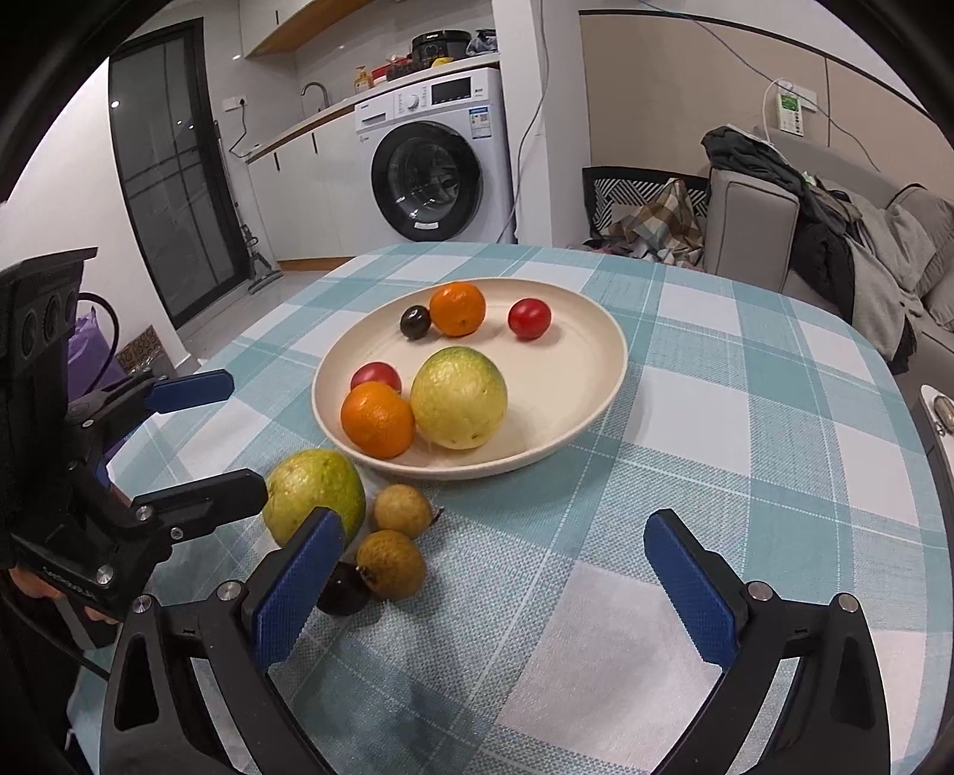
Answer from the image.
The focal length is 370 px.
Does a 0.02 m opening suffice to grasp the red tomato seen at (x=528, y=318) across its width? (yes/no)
No
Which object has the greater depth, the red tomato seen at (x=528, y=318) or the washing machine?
The washing machine
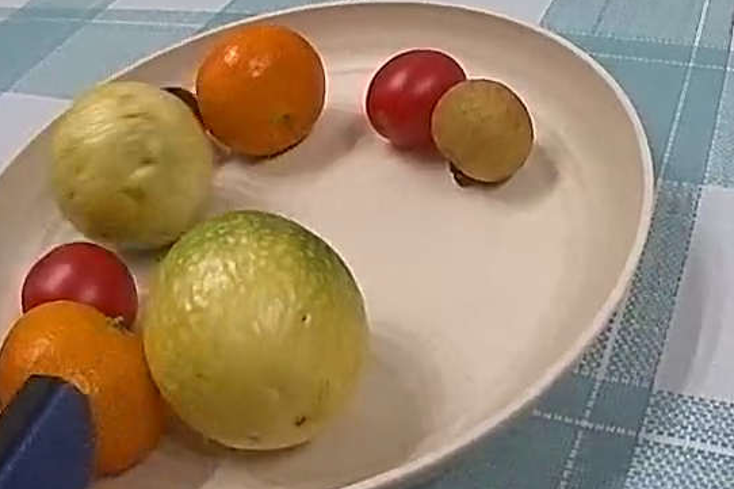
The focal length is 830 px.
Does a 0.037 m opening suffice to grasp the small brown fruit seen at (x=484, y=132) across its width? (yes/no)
Yes
